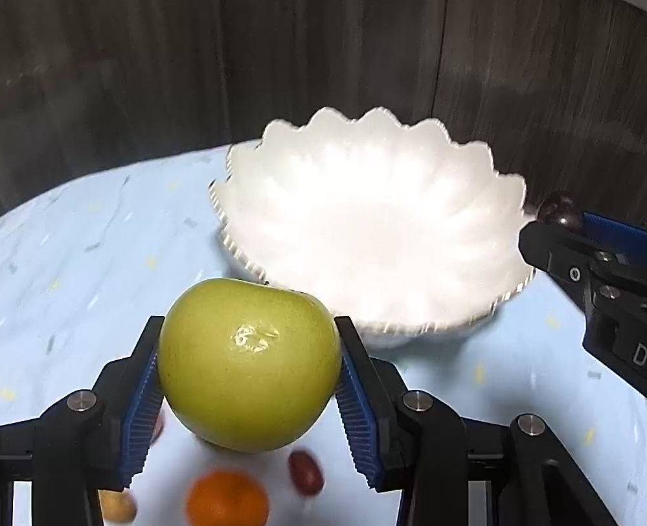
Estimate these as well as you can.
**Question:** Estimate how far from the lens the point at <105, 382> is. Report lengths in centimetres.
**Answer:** I'd say 7.4 cm.

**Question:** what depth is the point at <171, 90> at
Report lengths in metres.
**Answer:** Around 0.562 m.

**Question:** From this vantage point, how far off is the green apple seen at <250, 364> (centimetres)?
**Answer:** I'd estimate 8.1 cm.

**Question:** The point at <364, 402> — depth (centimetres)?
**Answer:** 7.8 cm.

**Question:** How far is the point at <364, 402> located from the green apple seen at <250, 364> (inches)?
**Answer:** Estimated: 1.0 in.

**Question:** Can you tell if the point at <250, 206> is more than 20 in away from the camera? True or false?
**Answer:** False.

